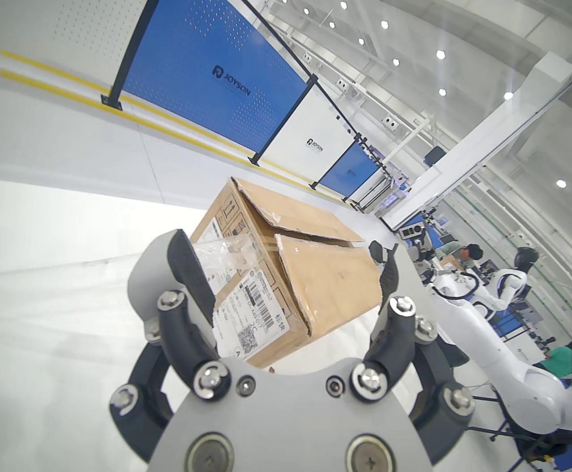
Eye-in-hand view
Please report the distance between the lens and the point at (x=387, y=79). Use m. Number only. 7.97
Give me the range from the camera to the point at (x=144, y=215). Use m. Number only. 0.37
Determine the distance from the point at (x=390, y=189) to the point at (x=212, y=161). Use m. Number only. 4.85
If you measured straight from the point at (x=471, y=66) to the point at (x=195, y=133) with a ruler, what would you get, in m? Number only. 8.96
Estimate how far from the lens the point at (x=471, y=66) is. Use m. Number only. 6.15
